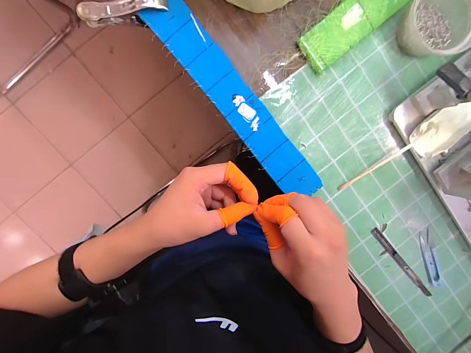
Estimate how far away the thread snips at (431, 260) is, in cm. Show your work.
Edges: (422, 231), (436, 286)
Physical span across the line of sight ≈ 9.7 cm
Span in pixels = √((436 - 422)² + (286 - 231)²) = 57 px
Focal length ≈ 240 px
Depth = focal length · physical span / span in pixels = 240 · 9.7 / 57 = 40.8 cm
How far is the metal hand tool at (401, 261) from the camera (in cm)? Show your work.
Edges: (372, 228), (428, 296)
Physical span across the line of sight ≈ 15.0 cm
Span in pixels = √((428 - 372)² + (296 - 228)²) = 88 px
Depth = focal length · physical span / span in pixels = 240 · 15.0 / 88 = 40.9 cm
